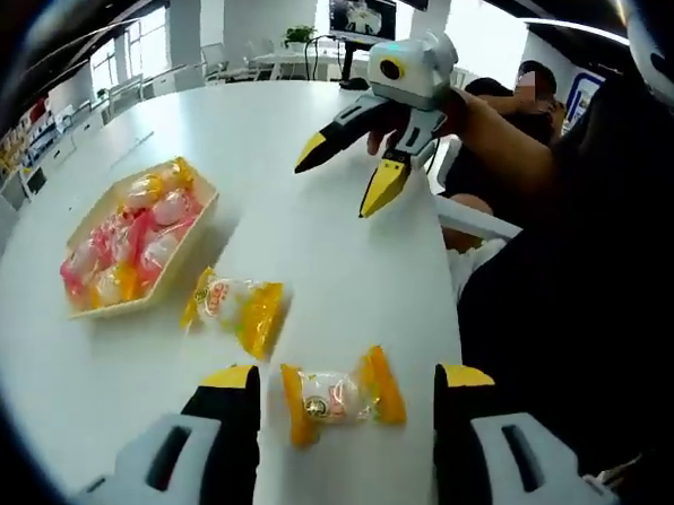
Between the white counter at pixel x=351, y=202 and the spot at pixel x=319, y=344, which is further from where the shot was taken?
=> white counter at pixel x=351, y=202
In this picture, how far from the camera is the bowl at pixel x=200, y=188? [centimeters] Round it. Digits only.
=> 20
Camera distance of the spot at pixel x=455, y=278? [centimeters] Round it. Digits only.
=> 30
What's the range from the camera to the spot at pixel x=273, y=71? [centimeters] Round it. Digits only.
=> 172
